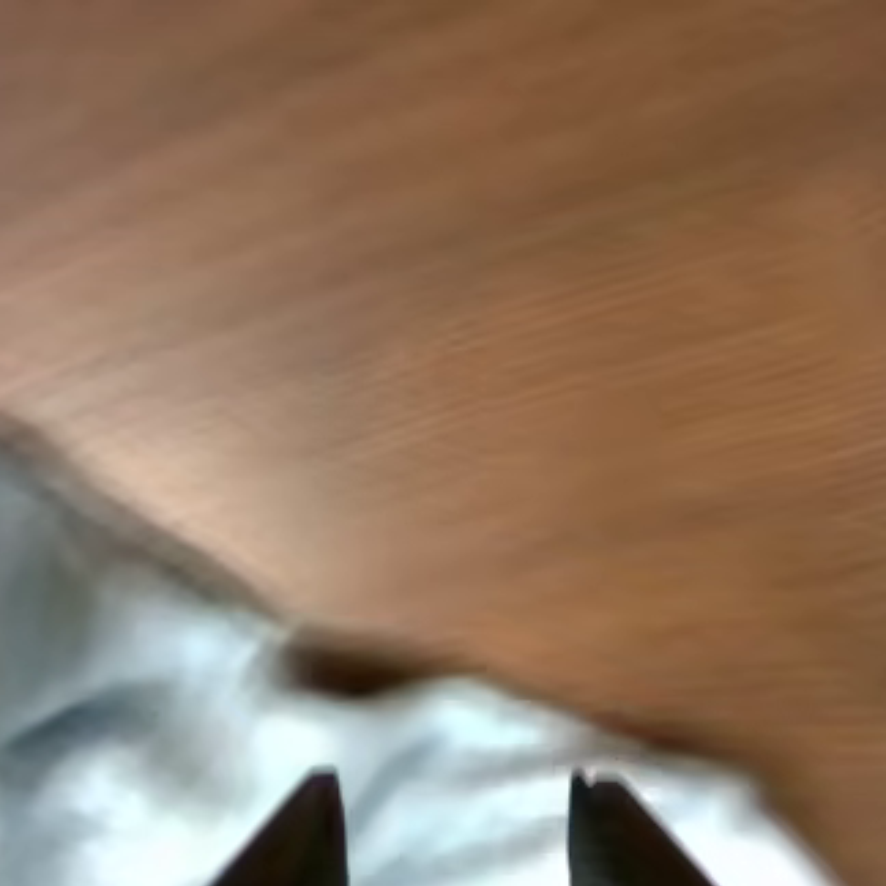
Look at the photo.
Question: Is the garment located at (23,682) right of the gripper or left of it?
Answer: left

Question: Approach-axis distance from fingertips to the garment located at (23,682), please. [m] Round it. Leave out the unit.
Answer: 0.09

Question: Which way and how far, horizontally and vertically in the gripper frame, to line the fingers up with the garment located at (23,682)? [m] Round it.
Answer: 0.10 to the left, 0.05 down

